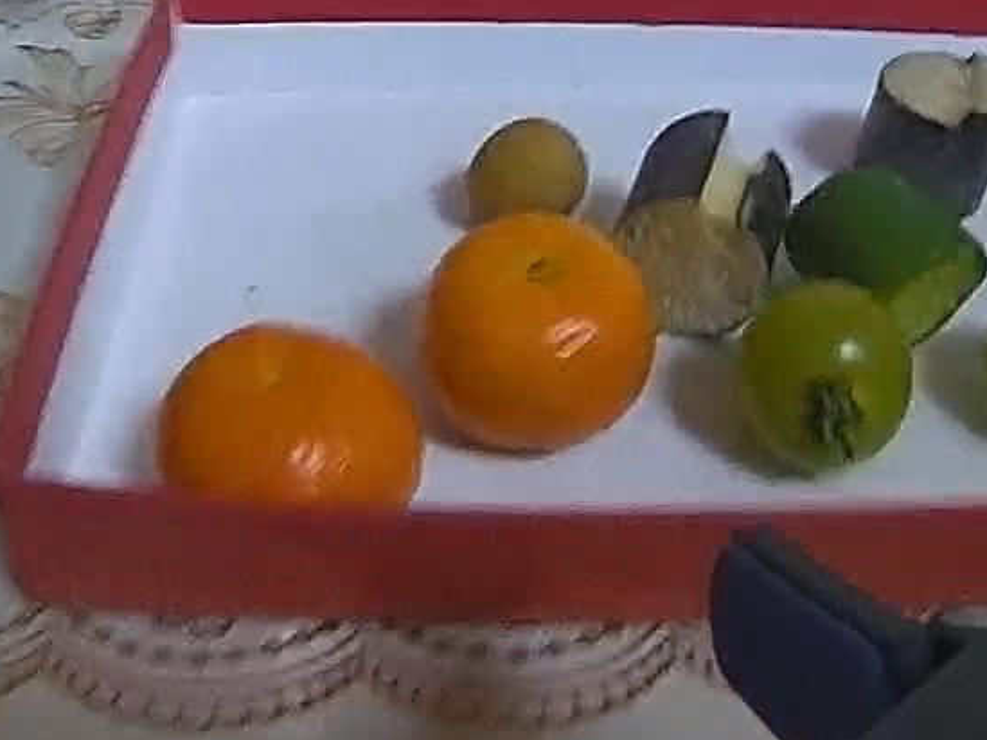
Operator: When the brownish round fruit at [529, 169] is moved to the red tray at [299, 121], does it go right or left in the photo?
Robot: Left
Operator: Relative to the green fruit at [818, 363], where is the brownish round fruit at [529, 169] along the camera's left/right, up/down and forward/back axes? (Unit: centimetres) Round it.
Robot: Left by 4 cm, up by 4 cm and forward by 7 cm
Operator: Where the red tray at [299, 121] is the reference, is the orange at [538, 322] right or left of it in the photo?
Robot: Right
Operator: The orange at [538, 322] won't move. To reach it, does the brownish round fruit at [529, 169] go up or down in the image?
Robot: Down
Operator: Is the orange at [538, 322] too wide for the fingers, given they open to 2 cm? Yes or no?
Robot: Yes
Operator: Which direction on screen, down or up, brings the green fruit at [818, 363] to the red tray at [299, 121]?
Robot: Up
Operator: hey, quick one: if someone slid the orange at [538, 322] over to the red tray at [299, 121], would it be getting closer to the camera or farther from it?
Robot: Farther
